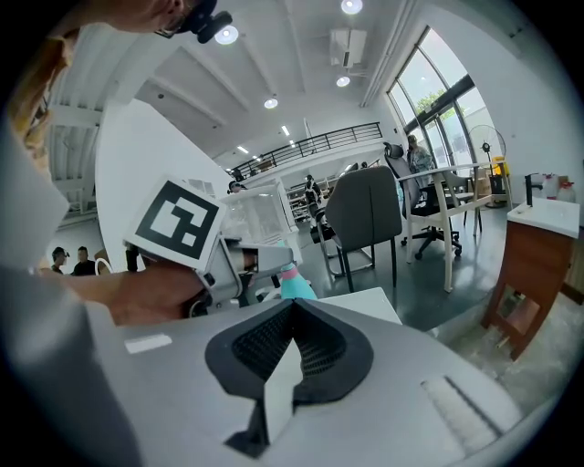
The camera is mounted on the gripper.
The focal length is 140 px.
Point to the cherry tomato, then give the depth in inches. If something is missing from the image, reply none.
none
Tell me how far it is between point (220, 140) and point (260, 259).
279.9 in
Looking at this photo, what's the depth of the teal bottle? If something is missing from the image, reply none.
9.7 in
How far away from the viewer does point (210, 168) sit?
117.5 in
